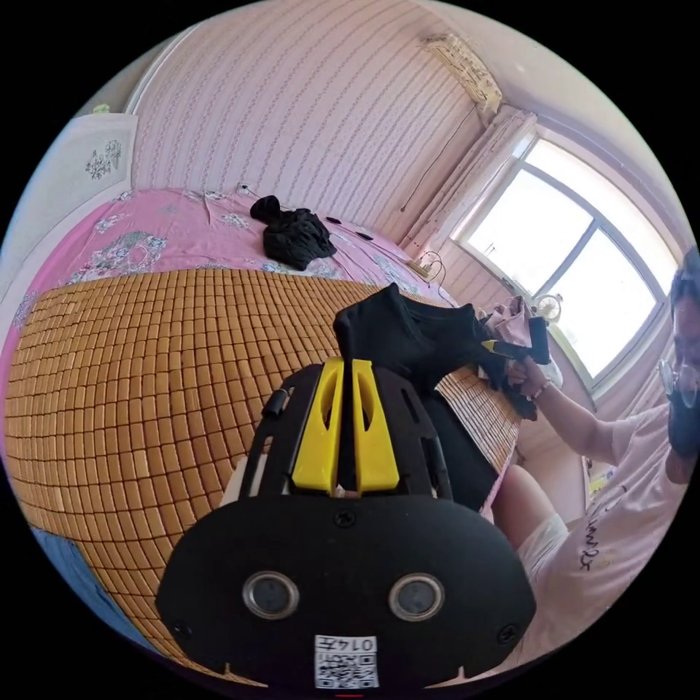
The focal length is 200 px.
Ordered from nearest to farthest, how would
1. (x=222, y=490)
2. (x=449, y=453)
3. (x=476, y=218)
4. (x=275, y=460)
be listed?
(x=275, y=460), (x=222, y=490), (x=449, y=453), (x=476, y=218)

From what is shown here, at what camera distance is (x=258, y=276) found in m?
0.531

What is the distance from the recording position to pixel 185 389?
26.4cm

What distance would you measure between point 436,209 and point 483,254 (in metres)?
0.709

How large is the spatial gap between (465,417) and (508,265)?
2029 mm

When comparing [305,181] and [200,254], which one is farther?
[305,181]

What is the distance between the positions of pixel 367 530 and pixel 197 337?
1.397 ft

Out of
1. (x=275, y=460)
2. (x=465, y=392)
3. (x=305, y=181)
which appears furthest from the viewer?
(x=305, y=181)

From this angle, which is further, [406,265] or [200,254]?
[406,265]

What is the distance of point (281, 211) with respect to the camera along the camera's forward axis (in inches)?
35.08

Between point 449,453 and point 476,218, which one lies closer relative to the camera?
point 449,453

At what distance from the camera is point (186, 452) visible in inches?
8.31

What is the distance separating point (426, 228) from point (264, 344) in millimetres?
2307

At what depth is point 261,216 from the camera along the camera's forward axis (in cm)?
83.9

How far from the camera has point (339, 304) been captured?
0.640 m

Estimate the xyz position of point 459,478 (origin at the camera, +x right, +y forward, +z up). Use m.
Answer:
(0.248, 0.397, -0.285)

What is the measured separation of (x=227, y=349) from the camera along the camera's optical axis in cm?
34.7

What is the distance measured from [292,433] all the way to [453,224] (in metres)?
2.468

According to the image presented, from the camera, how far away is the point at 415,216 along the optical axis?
76.48 inches

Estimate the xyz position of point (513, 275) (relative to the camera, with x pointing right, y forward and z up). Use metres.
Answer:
(1.660, 1.643, 0.852)

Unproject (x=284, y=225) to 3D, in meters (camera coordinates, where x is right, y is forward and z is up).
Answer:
(-0.304, 0.764, 0.578)

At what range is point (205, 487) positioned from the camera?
0.647 feet

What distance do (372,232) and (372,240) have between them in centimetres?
33.9
